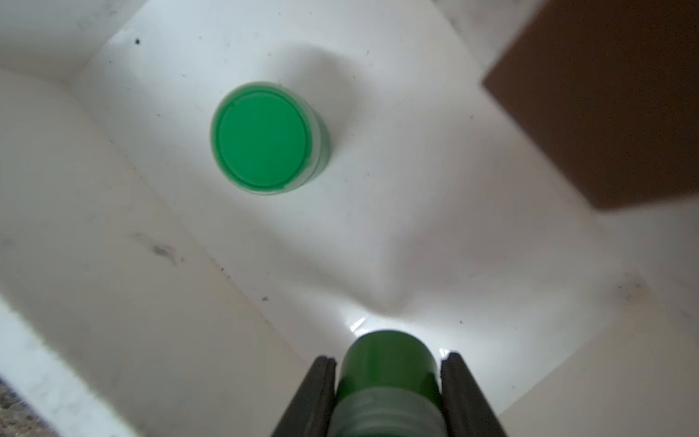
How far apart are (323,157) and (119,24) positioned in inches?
3.78

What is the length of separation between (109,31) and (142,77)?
19 millimetres

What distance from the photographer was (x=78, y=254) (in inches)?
3.94

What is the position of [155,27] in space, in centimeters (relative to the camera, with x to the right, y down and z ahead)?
(-7.8, -7.2, 13.0)

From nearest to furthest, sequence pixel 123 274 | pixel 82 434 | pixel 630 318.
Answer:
pixel 82 434
pixel 123 274
pixel 630 318

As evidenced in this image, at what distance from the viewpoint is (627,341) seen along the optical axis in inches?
4.93

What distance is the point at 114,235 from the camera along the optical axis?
115mm

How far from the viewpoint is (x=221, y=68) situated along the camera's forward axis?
0.130 m

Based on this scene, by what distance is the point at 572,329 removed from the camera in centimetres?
14.0

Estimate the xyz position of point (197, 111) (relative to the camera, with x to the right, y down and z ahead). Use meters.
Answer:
(-0.062, -0.042, 0.134)

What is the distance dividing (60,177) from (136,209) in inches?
0.93

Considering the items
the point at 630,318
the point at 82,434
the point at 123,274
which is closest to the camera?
the point at 82,434

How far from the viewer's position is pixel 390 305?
0.144 m

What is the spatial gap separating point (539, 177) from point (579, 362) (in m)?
0.083

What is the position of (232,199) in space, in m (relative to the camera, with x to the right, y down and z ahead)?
(-0.050, -0.008, 0.141)

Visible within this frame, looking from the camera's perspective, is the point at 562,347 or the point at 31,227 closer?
the point at 31,227

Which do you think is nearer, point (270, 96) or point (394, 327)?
point (270, 96)

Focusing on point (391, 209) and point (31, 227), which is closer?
point (31, 227)

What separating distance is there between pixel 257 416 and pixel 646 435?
132 millimetres

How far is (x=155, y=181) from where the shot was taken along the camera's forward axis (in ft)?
0.467

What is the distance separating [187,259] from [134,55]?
3.19 inches

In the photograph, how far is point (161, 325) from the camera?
10.7 cm

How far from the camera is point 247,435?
0.106 meters
